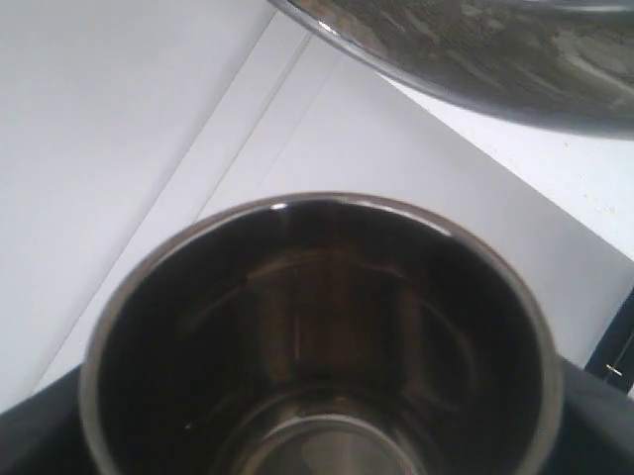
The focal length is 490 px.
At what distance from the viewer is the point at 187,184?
744 millimetres

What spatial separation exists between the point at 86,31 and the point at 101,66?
0.166 ft

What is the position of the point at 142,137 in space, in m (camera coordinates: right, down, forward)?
(-0.255, -0.116, 0.722)

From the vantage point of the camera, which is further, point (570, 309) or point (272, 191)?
point (570, 309)

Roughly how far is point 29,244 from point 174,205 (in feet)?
0.670

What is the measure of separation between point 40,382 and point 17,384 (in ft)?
0.095

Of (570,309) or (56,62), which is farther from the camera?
(570,309)

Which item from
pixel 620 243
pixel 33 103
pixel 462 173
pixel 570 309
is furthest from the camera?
pixel 570 309

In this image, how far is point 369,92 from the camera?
799 mm

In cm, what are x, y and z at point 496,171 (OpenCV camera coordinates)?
(31.9, -7.7, 86.1)

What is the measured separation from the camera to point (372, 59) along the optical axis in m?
0.174

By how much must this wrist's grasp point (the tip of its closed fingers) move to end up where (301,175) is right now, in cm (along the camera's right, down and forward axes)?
(-2.4, -9.7, 66.5)

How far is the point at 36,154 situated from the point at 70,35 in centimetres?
17.3

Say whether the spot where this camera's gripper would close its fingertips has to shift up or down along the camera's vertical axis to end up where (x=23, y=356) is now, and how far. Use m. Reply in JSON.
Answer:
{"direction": "down", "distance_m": 0.171}

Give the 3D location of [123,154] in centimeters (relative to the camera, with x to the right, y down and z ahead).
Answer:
(-28.1, -8.9, 71.7)

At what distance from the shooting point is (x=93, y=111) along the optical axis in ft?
2.301

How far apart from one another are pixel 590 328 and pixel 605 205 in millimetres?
729

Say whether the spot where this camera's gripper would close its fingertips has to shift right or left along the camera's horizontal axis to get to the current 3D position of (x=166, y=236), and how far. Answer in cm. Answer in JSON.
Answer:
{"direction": "left", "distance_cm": 22.8}

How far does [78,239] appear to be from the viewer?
2.337 ft

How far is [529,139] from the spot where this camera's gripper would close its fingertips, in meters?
0.226

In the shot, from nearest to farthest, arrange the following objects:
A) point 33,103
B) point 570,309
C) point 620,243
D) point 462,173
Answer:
point 620,243, point 33,103, point 462,173, point 570,309

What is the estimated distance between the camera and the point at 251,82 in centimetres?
75.5

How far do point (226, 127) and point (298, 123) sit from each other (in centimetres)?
11.4

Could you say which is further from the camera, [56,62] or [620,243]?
[56,62]

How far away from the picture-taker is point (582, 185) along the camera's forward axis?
0.315 meters

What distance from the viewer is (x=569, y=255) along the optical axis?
906 millimetres

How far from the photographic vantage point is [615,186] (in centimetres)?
28.9
